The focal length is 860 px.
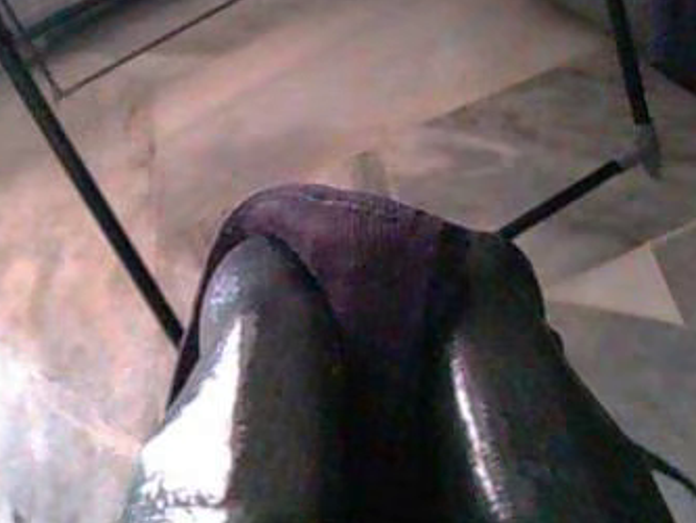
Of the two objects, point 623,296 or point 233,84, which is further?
point 233,84

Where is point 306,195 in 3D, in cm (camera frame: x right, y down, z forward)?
(-0.4, -0.7, 8.5)

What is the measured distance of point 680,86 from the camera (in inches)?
37.36

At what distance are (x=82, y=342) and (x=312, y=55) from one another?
18.38 inches

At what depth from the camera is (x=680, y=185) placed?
0.881 m

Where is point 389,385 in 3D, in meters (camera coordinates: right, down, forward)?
(0.003, 0.011, 0.073)

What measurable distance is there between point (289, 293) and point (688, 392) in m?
0.754

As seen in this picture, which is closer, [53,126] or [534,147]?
[53,126]

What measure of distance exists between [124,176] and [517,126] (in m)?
0.470

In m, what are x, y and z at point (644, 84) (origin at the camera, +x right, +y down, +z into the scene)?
(0.332, -0.199, 0.959)

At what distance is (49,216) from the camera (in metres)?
1.005

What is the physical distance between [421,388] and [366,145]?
915 millimetres

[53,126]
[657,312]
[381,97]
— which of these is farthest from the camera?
[381,97]

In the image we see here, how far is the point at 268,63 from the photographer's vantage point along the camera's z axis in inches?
42.92

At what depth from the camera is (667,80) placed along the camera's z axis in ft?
3.144

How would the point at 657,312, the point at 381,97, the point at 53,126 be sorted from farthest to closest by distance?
the point at 381,97 → the point at 657,312 → the point at 53,126

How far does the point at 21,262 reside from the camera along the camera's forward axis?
97.0 centimetres

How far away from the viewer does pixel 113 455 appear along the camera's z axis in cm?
81.1

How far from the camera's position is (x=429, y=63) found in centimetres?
104.1

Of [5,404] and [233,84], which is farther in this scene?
[233,84]

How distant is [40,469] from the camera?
815mm
